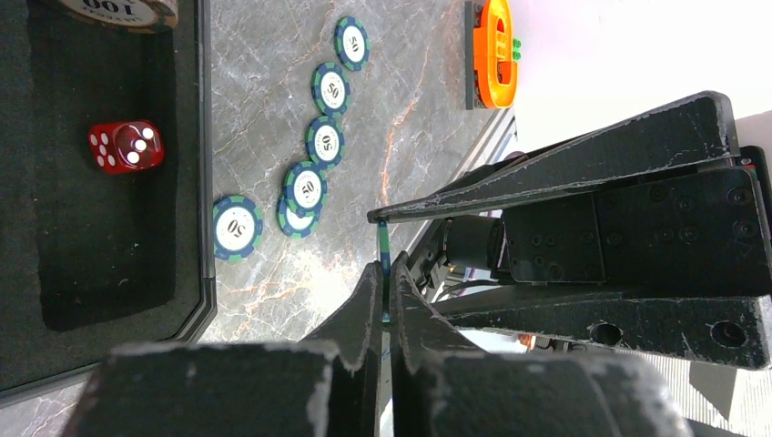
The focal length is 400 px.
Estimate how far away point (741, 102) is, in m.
0.493
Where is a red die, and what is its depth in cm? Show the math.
Pixel: (126, 147)
Edge pixels: (124, 122), (128, 171)
Apparent size = sqrt((128 - 124)^2 + (171 - 122)^2) = 49 px
Actual size: about 1.7 cm
Depth = focal length * actual size / apparent size = 400 * 1.7 / 49 = 13.9 cm
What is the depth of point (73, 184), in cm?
13.9
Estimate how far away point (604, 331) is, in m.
0.134
